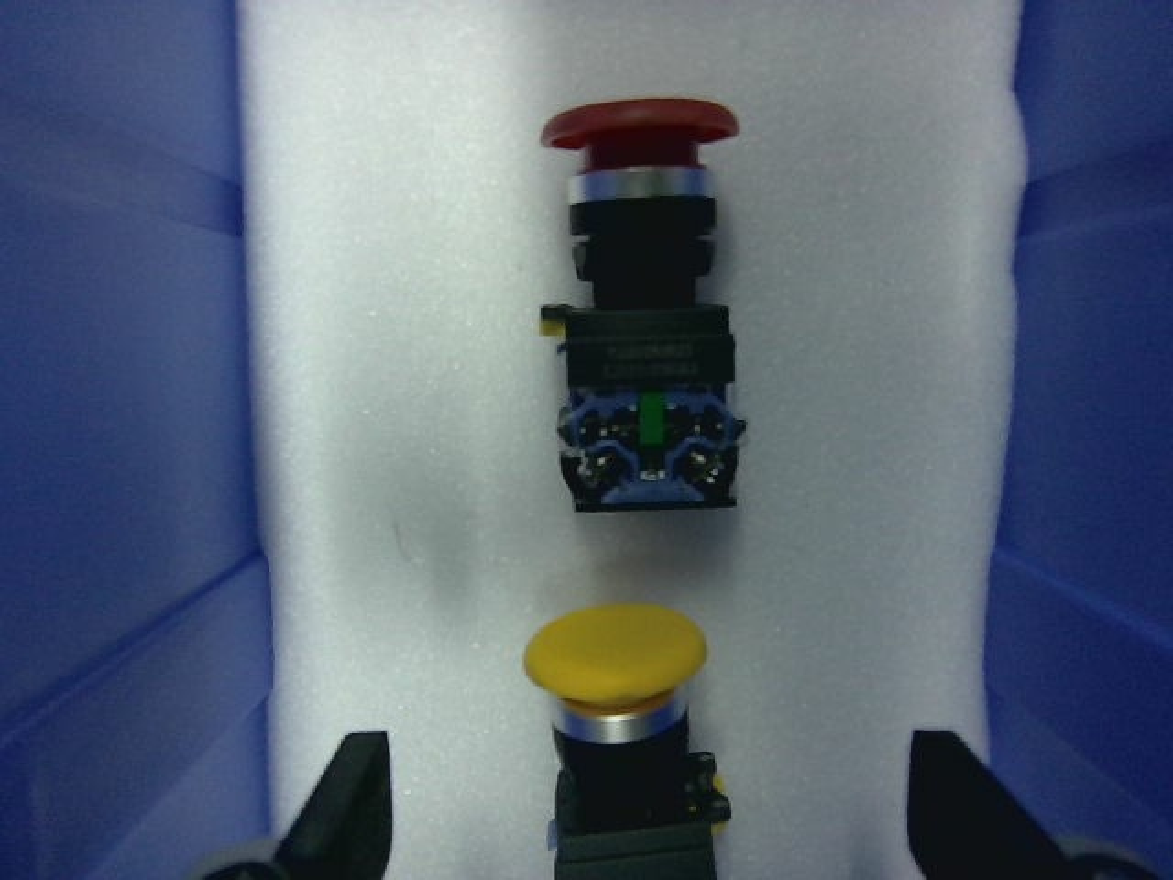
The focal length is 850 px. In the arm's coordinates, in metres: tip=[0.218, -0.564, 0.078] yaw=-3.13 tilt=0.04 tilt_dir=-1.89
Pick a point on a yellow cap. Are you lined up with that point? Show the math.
Yellow cap: at (609, 655)
Where the gripper would land: (653, 726)
Offset right in the picture: about -0.009 m
Offset up in the picture: about 0.013 m
Picture right, in the arm's axes = (cos(yaw), sin(yaw)) = (cos(-3.13), sin(-3.13)) = (-1.000, -0.012)
Picture up, in the arm's axes = (-sin(yaw), cos(yaw)) = (0.012, -1.000)
Move = offset right * picture right + offset up * picture up = -0.009 * (-1.000, -0.012) + 0.013 * (0.012, -1.000) = (0.009, -0.013) m
New position = tip + move = (0.218, -0.564) + (0.009, -0.013) = (0.227, -0.577) m
Distance to move = sqrt(0.009^2 + (-0.013)^2) = 0.016 m
Lined up (within 0.02 m)? 0.016 < 0.02, so yes
